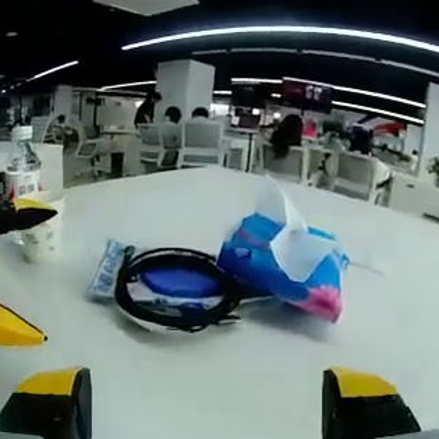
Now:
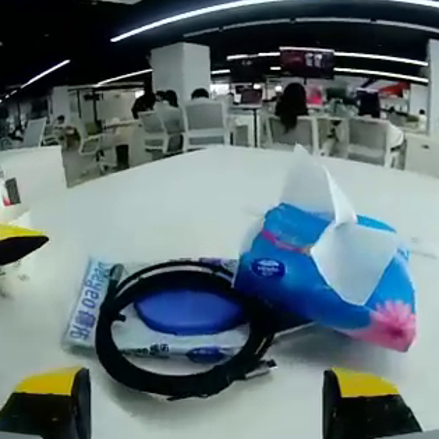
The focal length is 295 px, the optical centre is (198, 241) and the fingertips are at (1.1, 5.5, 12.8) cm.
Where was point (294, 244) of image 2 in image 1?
[261, 241]
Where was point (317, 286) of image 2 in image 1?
[272, 267]
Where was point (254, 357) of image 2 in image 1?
[225, 312]
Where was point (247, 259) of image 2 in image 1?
[227, 246]
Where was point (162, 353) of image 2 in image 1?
[162, 304]
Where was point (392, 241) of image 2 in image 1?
[329, 245]
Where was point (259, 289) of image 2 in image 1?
[233, 267]
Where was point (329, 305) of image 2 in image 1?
[280, 282]
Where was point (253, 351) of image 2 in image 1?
[226, 309]
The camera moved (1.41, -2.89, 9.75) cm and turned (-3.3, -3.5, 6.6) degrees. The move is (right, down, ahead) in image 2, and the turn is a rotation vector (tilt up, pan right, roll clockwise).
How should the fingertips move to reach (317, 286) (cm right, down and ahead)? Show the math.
Match in image 1: (272, 267)
Lens distortion: small
Corrected for the turn = (272, 267) rotated by (3.3, 3.5, -6.6) degrees = (293, 240)
Disparity in y = 240 - 286 = -46 px
Pixels from centre = 240 - 241 = -1 px
Depth = (focal length * move down - pixels from centre * move ahead) / disparity = (295 * (-2.89) - (-1) * 9.75) / (-46) = (-852.55 - (-9.75)) / (-46) = -842.8 / (-46) = 18.3 cm
Right of the camera: about 7.8 cm
Down from the camera: about 3.0 cm
Offset = (right, down, depth) - fingertips = (7.8, 3.0, 18.3) - (1.1, 5.5, 12.8) = (6.7, -2.5, 5.5) cm
Would the fingertips close on that exact spot? no
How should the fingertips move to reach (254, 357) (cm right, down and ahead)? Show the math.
Match in image 1: (225, 312)
Lens distortion: too large to triangulate
Depth by eye: about 17.4 cm
Right of the camera: about 3.5 cm
Down from the camera: about 7.3 cm
Offset = (right, down, depth) - fingertips = (3.5, 7.3, 17.4) - (1.1, 5.5, 12.8) = (2.4, 1.8, 4.6) cm
Would the fingertips close on that exact spot? no
